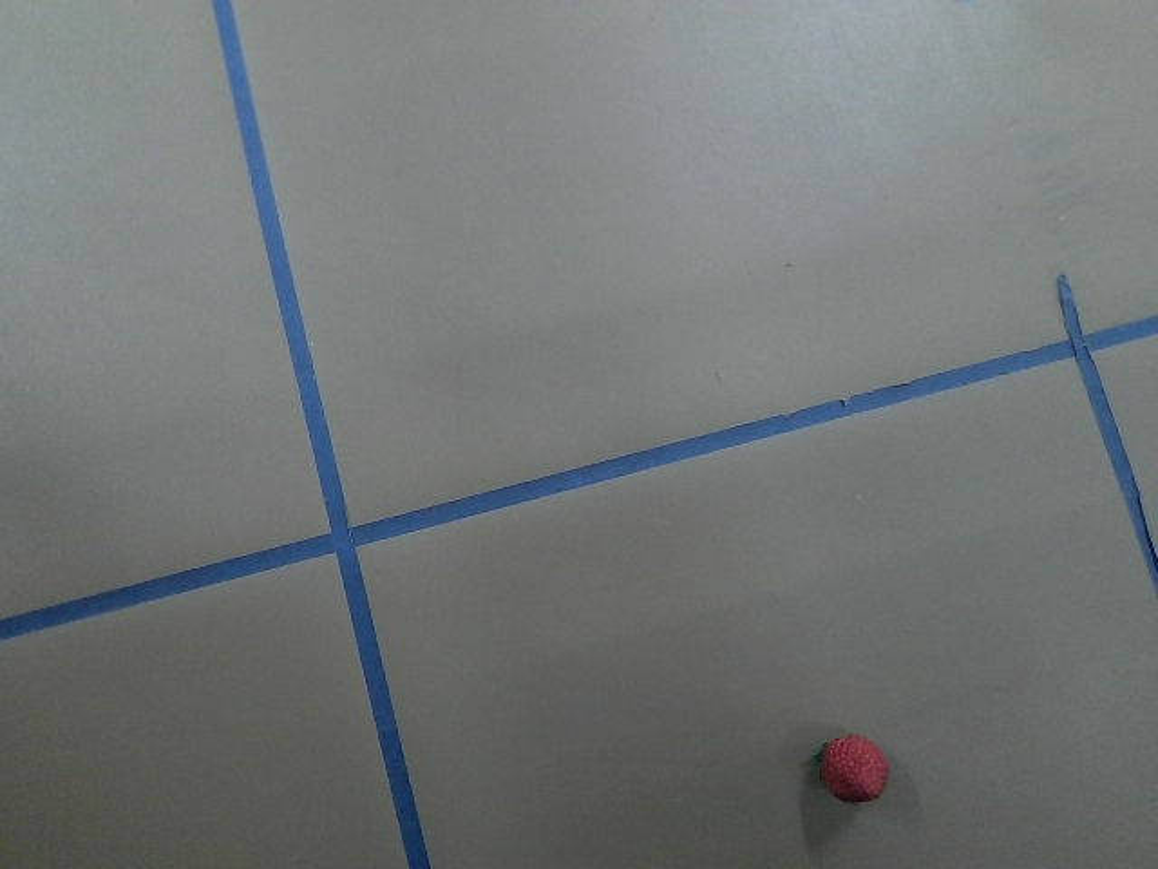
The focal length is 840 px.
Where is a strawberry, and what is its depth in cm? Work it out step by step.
Location: (854, 768)
Endpoints: (820, 768), (889, 768)
Size in pixels = 889 - 820 = 69 px
True size ≈ 3.1 cm
Depth = focal length × true size / size in pixels = 840 × 3.1 / 69 = 37.7 cm
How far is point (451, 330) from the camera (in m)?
0.435
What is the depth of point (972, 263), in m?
0.456
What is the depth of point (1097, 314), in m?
0.456
